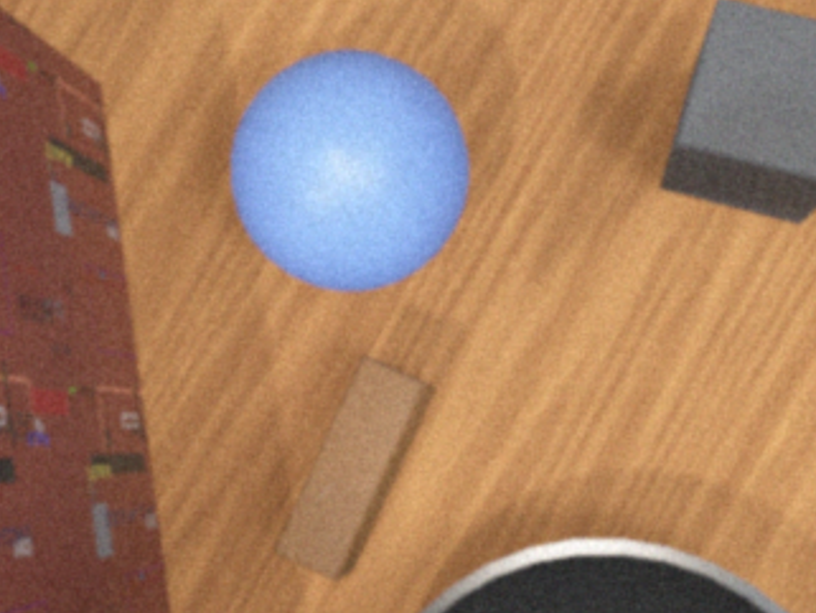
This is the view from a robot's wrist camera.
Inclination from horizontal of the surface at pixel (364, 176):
22°
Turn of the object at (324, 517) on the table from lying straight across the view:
65°
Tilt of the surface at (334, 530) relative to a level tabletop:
0°
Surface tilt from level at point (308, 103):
24°
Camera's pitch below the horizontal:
80°
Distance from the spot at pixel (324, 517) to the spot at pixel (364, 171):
83 mm
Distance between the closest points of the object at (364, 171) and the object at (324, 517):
15 mm
